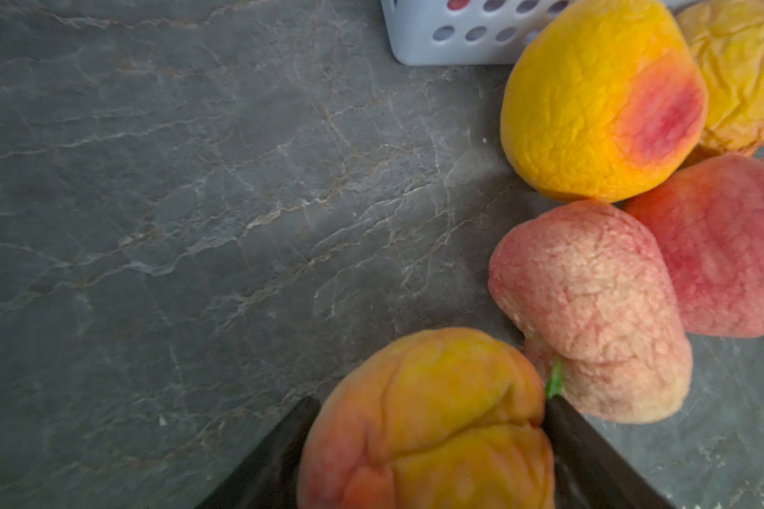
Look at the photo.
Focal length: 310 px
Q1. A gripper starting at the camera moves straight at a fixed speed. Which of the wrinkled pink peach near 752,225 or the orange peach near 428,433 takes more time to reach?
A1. The wrinkled pink peach

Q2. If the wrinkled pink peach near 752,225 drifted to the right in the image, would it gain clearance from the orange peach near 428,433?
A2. Yes

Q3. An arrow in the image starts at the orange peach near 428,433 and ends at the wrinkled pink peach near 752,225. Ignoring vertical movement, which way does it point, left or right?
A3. Right

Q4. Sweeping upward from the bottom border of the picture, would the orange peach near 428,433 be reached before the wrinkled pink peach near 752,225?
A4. Yes

